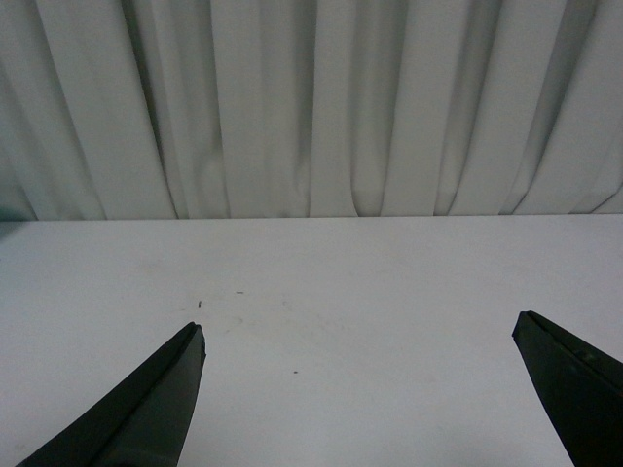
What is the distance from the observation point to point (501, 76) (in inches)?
21.15

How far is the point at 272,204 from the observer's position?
0.646 metres

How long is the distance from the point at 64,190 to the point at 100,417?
2.230ft

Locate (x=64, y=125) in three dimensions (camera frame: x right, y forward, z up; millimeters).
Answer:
(-364, 565, 165)

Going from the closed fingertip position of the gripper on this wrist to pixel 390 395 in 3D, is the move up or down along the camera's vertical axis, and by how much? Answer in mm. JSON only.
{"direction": "down", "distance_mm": 135}

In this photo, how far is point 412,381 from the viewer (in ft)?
1.309

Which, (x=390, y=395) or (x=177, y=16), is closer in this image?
(x=390, y=395)

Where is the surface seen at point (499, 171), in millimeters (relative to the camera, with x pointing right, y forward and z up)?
(300, 615, 106)

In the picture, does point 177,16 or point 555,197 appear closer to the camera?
point 177,16

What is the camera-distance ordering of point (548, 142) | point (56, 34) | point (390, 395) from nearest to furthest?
point (390, 395), point (56, 34), point (548, 142)

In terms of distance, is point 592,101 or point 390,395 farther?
point 592,101

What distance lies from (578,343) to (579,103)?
59.5 centimetres

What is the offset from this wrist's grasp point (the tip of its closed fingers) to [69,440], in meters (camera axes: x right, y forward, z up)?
(-0.048, -0.037, -0.011)

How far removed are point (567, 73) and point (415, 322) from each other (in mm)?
423

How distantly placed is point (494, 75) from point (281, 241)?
0.396 metres

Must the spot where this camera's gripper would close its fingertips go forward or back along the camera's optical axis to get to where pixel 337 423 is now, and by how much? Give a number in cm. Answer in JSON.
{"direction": "forward", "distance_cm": 25.8}

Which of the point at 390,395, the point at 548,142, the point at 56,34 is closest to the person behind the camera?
the point at 390,395

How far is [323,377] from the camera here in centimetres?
40.5

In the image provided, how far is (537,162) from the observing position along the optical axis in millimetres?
621

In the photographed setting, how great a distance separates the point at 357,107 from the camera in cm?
55.7

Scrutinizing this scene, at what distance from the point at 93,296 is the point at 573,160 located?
731 millimetres

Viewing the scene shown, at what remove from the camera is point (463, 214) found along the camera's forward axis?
66.6cm

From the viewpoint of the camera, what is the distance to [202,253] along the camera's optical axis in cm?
60.8

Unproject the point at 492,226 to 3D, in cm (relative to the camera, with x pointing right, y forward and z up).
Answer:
(31.6, 67.7, 2.1)

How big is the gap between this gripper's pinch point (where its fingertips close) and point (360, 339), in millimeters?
369

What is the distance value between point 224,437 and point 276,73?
44.6 centimetres

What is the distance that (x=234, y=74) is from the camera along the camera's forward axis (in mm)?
513
